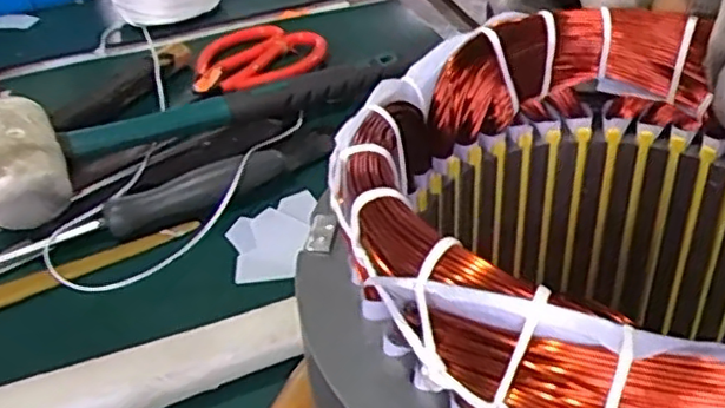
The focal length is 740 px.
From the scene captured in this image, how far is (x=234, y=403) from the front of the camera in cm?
32.9

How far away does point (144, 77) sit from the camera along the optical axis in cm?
53.3

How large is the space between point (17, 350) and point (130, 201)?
0.316 feet

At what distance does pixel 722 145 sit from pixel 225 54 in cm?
42.5

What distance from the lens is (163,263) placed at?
398mm

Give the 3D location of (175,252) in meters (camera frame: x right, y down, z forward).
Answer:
(-0.101, 0.026, 0.404)

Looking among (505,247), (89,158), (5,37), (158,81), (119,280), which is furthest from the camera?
(5,37)

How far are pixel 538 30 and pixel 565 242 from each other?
0.07 metres

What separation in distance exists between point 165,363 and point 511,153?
0.18m

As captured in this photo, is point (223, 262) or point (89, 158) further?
point (89, 158)

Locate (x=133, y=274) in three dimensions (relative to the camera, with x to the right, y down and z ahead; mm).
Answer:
(-119, 36, 392)

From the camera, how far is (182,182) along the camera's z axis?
0.42 m

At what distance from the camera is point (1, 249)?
0.41 metres

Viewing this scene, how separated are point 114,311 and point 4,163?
0.334 feet

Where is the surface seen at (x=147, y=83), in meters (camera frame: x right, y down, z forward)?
(-0.153, -0.086, 0.531)

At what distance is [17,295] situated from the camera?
385 millimetres

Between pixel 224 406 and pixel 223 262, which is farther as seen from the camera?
pixel 223 262

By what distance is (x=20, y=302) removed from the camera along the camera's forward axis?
38.3 centimetres

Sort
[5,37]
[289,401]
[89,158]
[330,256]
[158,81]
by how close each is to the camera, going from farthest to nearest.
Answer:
1. [5,37]
2. [158,81]
3. [89,158]
4. [289,401]
5. [330,256]

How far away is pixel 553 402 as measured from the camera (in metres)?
0.12

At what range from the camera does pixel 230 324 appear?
1.091 ft

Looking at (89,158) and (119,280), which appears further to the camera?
(89,158)

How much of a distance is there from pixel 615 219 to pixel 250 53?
38.9cm
